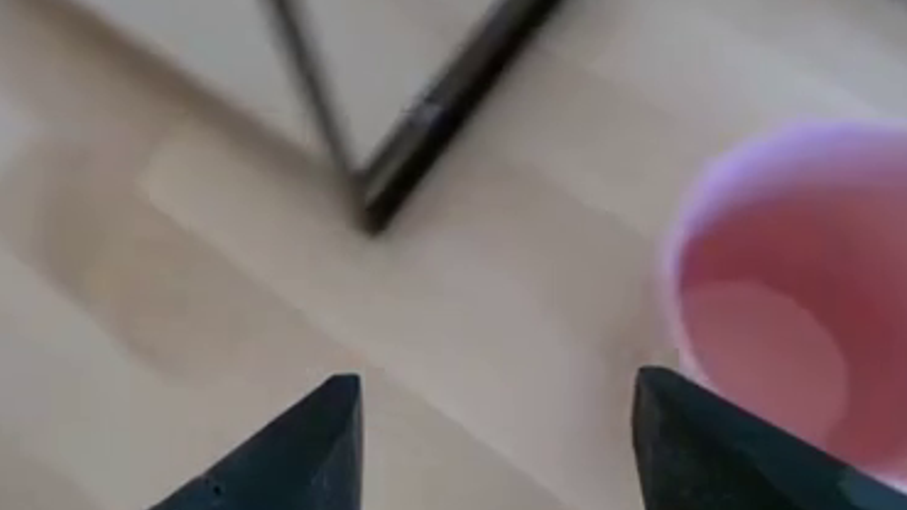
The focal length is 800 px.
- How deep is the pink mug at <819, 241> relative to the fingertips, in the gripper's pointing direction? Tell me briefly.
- Approximately 5.0 inches.
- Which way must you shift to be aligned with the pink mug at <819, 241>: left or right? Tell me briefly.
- Right for the pink mug at <819, 241>.
